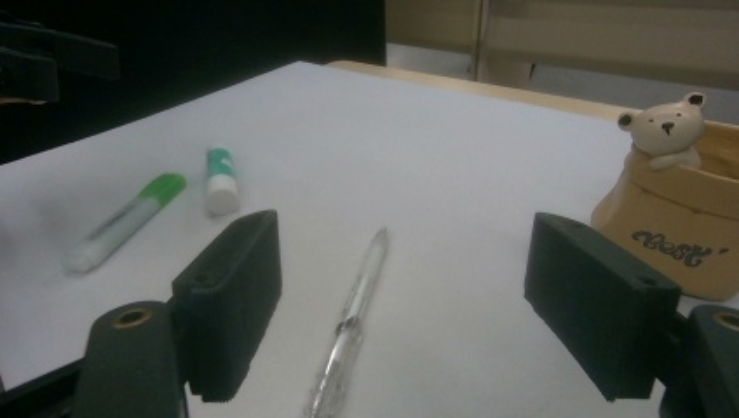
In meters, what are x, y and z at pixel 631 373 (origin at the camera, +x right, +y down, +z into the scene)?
(0.048, 0.030, 0.069)

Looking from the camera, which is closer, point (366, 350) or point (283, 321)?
point (366, 350)

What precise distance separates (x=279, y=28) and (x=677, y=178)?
94.7 centimetres

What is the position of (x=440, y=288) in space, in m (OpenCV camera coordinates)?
(0.044, 0.049, 0.235)

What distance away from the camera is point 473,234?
0.271m

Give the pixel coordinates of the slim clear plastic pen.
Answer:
[354, 323]

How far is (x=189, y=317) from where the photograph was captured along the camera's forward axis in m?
0.065

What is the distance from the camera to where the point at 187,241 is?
0.293 meters

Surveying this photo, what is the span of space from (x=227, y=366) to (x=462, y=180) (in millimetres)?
286

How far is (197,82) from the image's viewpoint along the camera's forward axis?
781mm

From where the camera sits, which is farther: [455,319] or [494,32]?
[494,32]

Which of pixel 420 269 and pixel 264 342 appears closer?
pixel 264 342

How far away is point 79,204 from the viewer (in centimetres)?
34.9

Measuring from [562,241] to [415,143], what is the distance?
0.316 m

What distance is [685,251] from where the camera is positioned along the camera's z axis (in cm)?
19.7

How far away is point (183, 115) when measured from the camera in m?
0.506

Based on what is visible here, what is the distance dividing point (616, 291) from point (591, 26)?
5.520 feet

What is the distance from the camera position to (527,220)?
0.279 m
